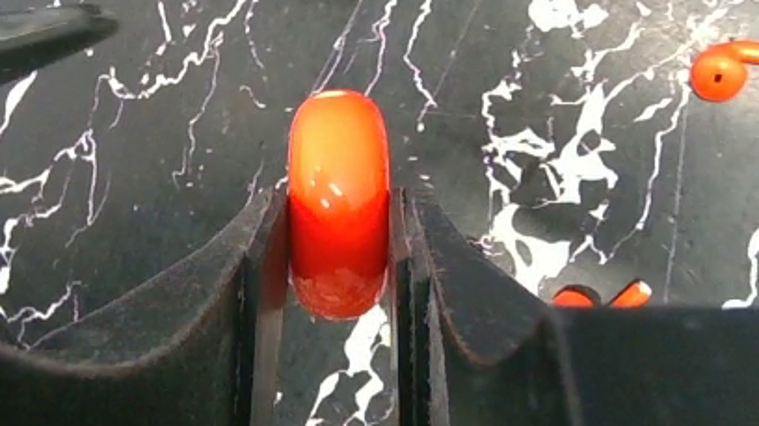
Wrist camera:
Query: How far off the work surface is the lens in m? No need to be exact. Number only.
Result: 0.25
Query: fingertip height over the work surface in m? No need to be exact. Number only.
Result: 0.11
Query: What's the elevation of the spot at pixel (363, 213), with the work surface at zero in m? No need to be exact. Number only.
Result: 0.12
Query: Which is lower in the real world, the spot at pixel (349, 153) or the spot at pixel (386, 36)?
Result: spot at pixel (386, 36)
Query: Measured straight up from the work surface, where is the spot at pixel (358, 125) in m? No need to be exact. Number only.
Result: 0.11
